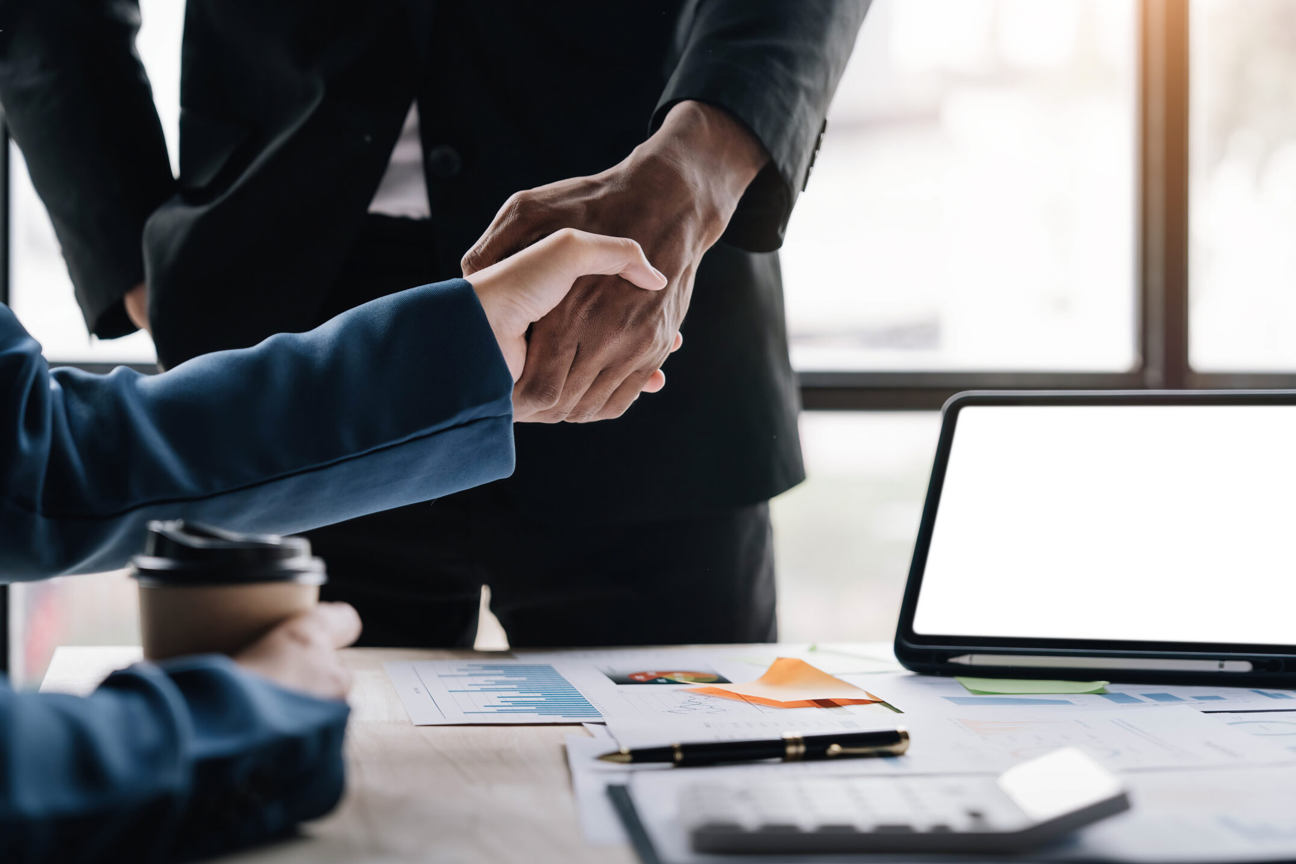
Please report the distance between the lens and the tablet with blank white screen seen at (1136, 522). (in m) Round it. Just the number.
0.92

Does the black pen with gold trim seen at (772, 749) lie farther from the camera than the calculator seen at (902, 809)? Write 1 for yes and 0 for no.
1

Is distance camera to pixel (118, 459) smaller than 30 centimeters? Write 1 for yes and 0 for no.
0

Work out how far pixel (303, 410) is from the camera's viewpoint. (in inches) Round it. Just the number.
29

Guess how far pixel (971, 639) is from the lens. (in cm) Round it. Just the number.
91

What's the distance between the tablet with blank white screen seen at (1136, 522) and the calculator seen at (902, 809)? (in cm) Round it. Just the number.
39

